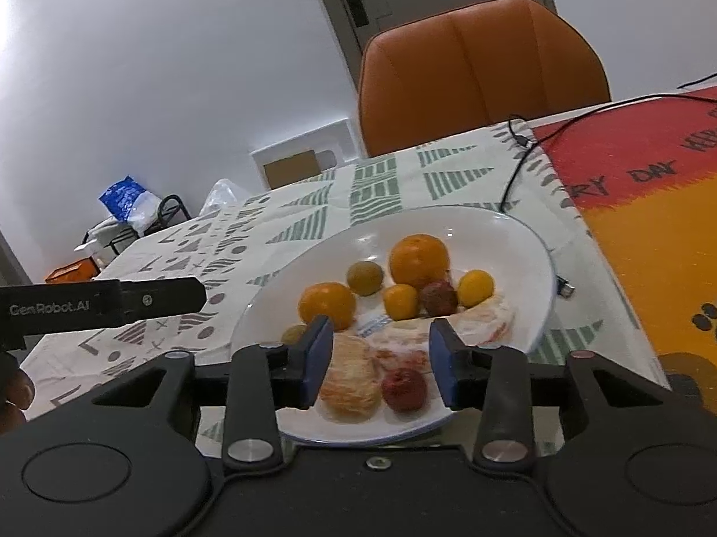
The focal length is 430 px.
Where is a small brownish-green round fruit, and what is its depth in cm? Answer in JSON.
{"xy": [364, 275], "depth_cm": 31.7}
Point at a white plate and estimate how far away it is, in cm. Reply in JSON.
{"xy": [480, 238], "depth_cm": 29.5}
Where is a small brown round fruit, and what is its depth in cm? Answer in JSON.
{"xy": [403, 385], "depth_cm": 21.3}
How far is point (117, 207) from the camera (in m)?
1.811
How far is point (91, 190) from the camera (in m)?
2.009
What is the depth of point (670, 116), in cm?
42.7
